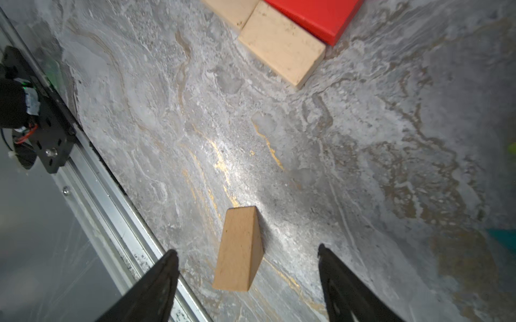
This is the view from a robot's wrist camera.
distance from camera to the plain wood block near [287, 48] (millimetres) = 126
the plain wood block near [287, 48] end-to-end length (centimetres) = 6.1
